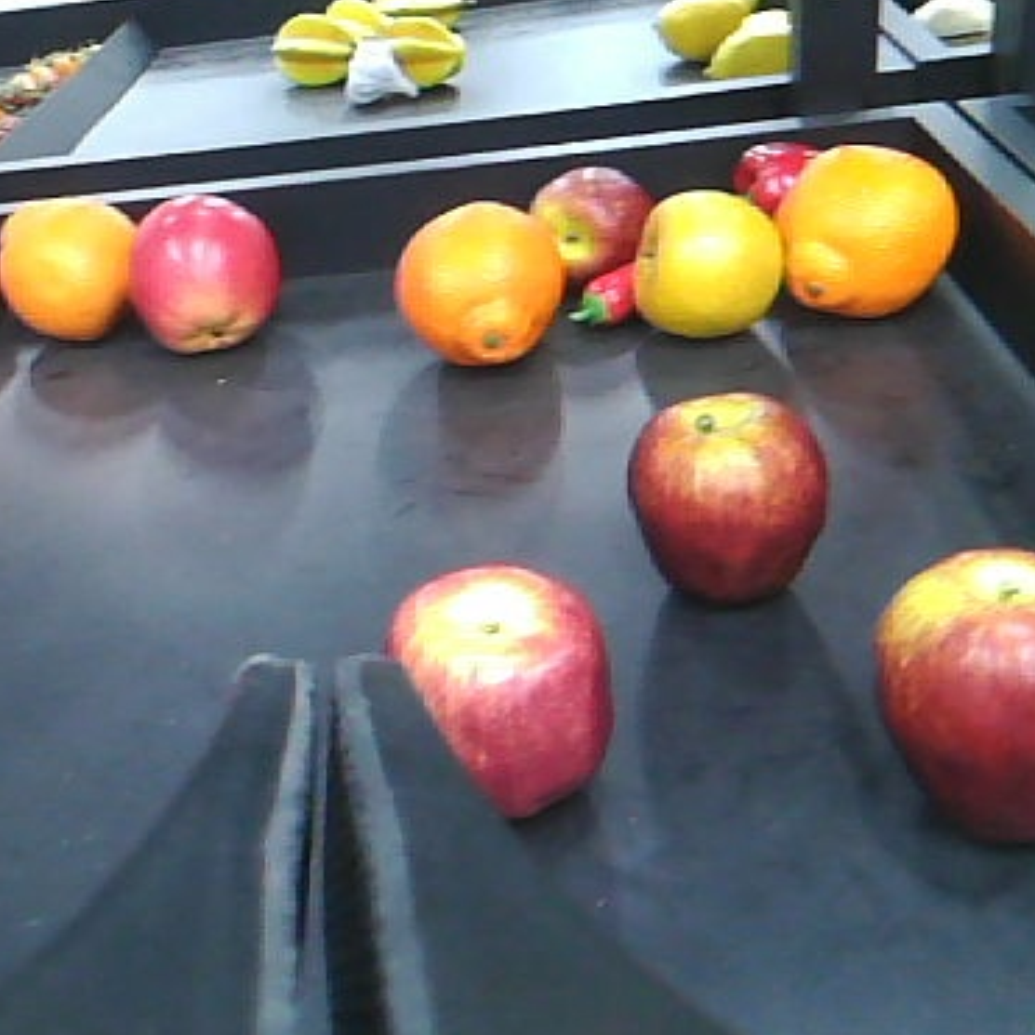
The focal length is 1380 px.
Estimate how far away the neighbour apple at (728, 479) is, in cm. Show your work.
Physical span ~ 8.3 cm
Edge pixels: (728, 394), (728, 603)
Span in pixels = 603 - 394 = 209 px
Depth = focal length * physical span / span in pixels = 1380 * 8.3 / 209 = 54.8 cm
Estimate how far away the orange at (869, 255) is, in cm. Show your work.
Physical span ~ 9.4 cm
Edge pixels: (869, 146), (869, 316)
Span in pixels = 316 - 146 = 170 px
Depth = focal length * physical span / span in pixels = 1380 * 9.4 / 170 = 76.3 cm
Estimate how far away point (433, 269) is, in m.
0.770
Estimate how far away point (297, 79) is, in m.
1.495
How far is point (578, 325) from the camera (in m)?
0.837
